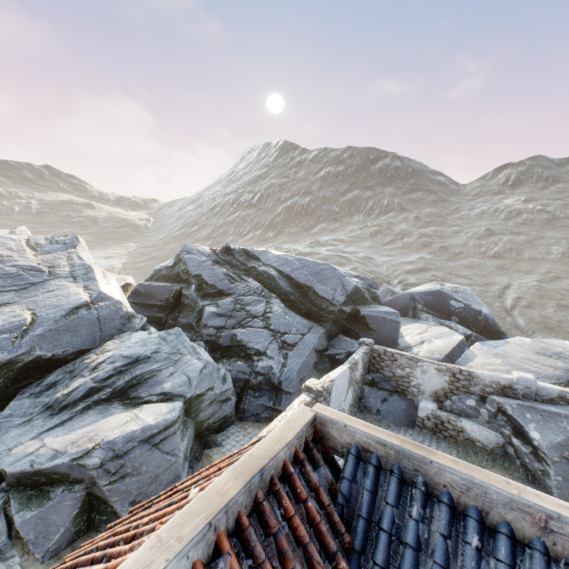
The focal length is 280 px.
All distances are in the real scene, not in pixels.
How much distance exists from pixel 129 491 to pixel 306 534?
25.5 ft

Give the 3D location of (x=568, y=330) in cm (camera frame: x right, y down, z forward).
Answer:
(3034, 489, 3039)

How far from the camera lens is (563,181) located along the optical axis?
79.7 metres

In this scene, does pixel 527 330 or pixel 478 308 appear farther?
pixel 527 330

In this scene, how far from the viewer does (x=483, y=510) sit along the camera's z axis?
2.12 metres

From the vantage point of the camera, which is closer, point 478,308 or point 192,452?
point 192,452

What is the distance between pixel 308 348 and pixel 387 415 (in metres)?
4.67

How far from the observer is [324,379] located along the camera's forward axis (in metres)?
10.3

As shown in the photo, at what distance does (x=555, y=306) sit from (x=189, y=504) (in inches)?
1825

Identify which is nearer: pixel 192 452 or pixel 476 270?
pixel 192 452

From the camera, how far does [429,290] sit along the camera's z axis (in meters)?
21.7

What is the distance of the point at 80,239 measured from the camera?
16734 mm

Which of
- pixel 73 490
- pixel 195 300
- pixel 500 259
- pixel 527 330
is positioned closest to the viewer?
pixel 73 490

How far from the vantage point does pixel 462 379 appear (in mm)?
12547

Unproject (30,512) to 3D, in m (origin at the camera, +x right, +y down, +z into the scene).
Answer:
(-5.92, 5.32, 6.64)

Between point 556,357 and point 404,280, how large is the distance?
25355 mm

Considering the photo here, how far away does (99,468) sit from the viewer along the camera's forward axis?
725cm

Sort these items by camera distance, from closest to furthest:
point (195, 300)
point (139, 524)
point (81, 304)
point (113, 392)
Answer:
1. point (139, 524)
2. point (113, 392)
3. point (81, 304)
4. point (195, 300)

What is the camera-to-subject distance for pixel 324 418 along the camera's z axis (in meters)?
2.81

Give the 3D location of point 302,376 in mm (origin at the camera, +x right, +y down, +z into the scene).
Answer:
(835, 4215, 13031)

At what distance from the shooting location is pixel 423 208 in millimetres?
77625

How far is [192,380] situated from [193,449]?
7.78ft

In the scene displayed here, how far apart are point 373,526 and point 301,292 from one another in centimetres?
1546
